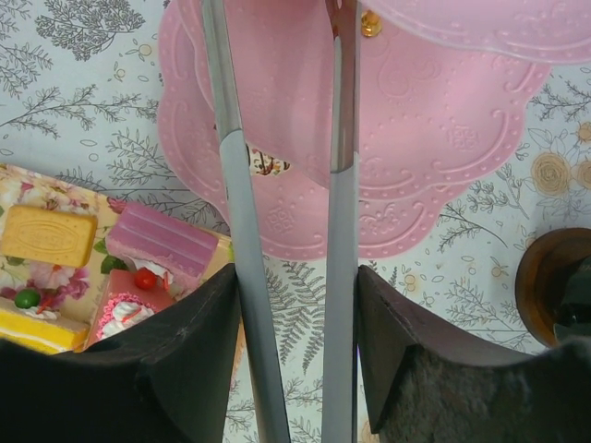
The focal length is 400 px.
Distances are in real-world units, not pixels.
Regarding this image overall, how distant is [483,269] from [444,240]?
0.140 ft

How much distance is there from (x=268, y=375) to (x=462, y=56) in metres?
0.202

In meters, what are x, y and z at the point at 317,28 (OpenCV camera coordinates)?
(0.012, -0.102, 0.212)

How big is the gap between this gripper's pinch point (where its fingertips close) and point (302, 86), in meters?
0.105

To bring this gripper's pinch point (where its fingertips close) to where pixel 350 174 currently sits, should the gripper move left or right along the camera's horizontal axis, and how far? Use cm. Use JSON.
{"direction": "right", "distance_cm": 1.8}

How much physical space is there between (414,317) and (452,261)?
10.12 inches

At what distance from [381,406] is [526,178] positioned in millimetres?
318

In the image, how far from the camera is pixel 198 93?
0.983 ft

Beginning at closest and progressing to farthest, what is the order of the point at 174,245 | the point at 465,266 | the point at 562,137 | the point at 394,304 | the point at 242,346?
the point at 394,304
the point at 174,245
the point at 242,346
the point at 465,266
the point at 562,137

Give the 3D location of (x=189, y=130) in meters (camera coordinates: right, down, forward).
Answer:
(-0.077, -0.066, 0.293)

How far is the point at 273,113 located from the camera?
195 millimetres

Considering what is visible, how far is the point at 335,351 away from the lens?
0.124 m

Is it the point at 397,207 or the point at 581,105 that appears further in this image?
the point at 581,105

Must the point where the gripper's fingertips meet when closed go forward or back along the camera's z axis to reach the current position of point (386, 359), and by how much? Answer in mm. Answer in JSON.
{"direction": "back", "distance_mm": 57}

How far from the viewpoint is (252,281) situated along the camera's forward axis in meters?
0.131

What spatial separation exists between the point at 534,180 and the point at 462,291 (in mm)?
119

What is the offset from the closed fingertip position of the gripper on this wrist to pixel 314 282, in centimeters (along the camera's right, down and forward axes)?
(1.4, 2.8, 16.1)

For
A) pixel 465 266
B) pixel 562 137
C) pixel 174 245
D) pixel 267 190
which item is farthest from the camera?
pixel 562 137

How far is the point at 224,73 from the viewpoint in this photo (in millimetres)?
140

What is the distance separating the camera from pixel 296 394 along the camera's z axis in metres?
0.302

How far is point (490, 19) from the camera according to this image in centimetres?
10.8

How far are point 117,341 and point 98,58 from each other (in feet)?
0.941

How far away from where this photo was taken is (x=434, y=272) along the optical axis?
326 millimetres

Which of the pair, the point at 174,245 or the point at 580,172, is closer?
the point at 174,245

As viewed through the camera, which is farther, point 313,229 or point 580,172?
point 580,172

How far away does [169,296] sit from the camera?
268mm

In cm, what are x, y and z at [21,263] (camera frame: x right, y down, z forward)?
(-19.0, 2.9, 27.6)
